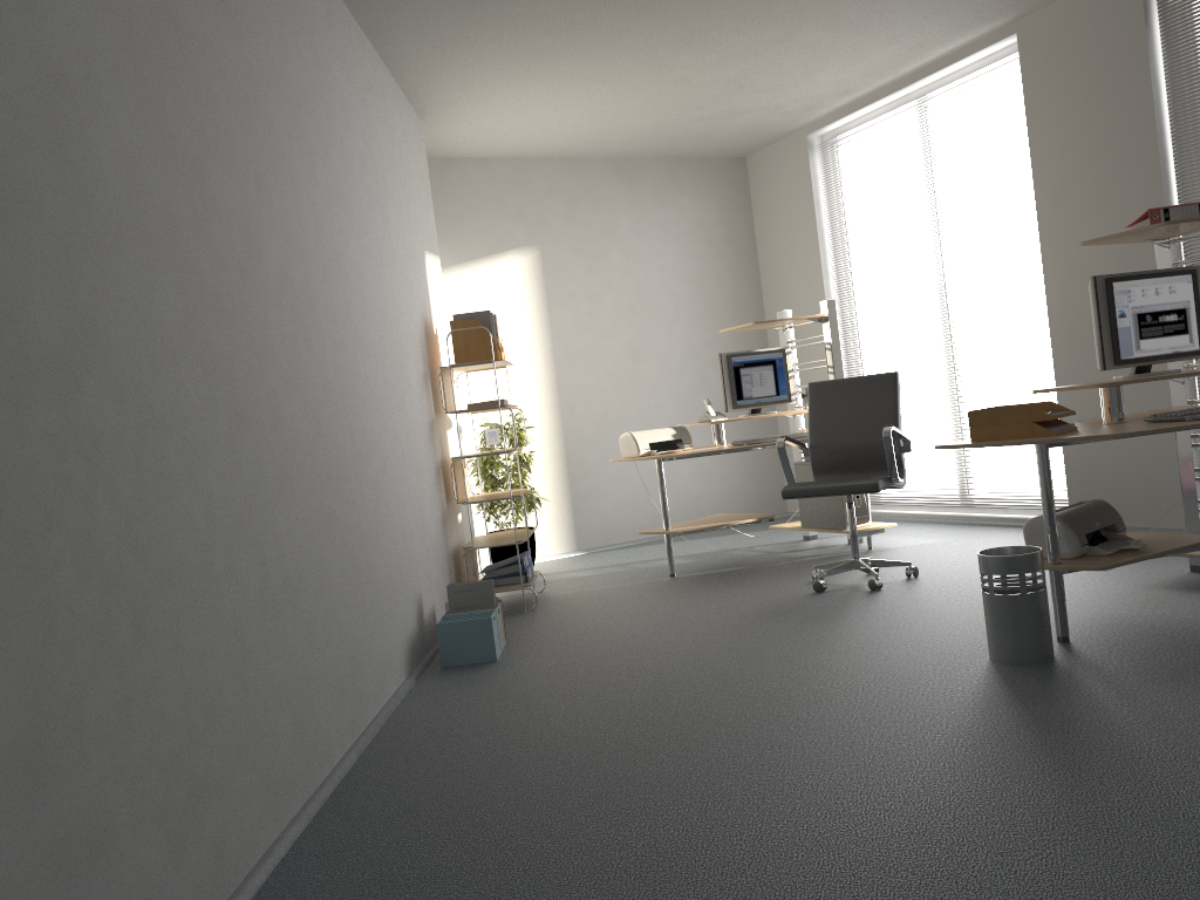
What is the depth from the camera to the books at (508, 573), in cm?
594.7
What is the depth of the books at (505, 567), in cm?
594.6
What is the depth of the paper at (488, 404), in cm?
602.8
